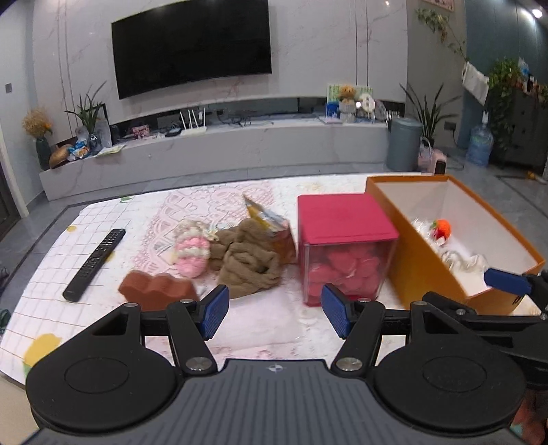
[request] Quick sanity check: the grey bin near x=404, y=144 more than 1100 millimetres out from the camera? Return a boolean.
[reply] true
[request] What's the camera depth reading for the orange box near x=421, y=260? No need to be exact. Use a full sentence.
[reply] From the viewpoint of this photo, the orange box near x=421, y=260 is 281 millimetres away.
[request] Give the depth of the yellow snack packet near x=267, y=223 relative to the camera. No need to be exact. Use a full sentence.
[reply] In this image, the depth of the yellow snack packet near x=267, y=223 is roughly 355 millimetres.
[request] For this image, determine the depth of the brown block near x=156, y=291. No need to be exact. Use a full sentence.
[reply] Looking through the camera, the brown block near x=156, y=291 is about 285 millimetres away.
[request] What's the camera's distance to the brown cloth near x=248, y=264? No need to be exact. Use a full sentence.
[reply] The distance from the camera to the brown cloth near x=248, y=264 is 370 millimetres.
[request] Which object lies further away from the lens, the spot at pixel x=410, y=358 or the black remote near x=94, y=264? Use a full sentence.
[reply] Comparing how far the spot at pixel x=410, y=358 and the black remote near x=94, y=264 are from the camera, the farther is the black remote near x=94, y=264.
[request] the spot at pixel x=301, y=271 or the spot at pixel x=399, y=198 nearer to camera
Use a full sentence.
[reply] Between the spot at pixel x=301, y=271 and the spot at pixel x=399, y=198, the one closer to the camera is the spot at pixel x=301, y=271.
